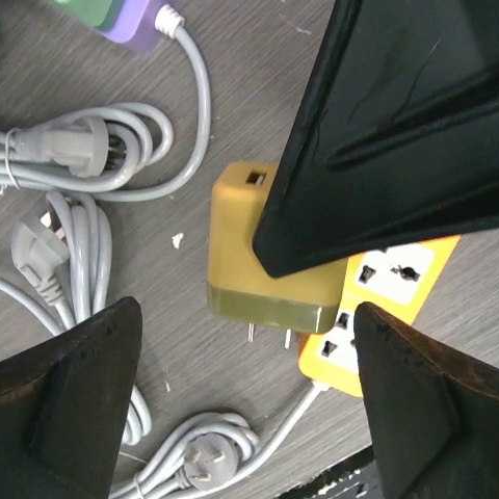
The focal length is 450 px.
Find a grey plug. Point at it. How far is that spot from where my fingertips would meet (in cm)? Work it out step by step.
Where the fingertips would meet: pixel (246, 306), depth ≈ 14.9 cm
Grey plug: pixel (212, 454), depth ≈ 29.0 cm
Ahead = object depth − fingertip depth = 29.0 − 14.9 = 14.1 cm
Right of the fingertips ≈ -2.4 cm
Down from the fingertips ≈ 11.3 cm
Distance = √(ahead² + right² + down²) = √(14.1² + (-2.4)² + 11.3²) = 18.2 cm
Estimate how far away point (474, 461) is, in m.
0.066
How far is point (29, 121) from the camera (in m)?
0.276
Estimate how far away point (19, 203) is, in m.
0.291
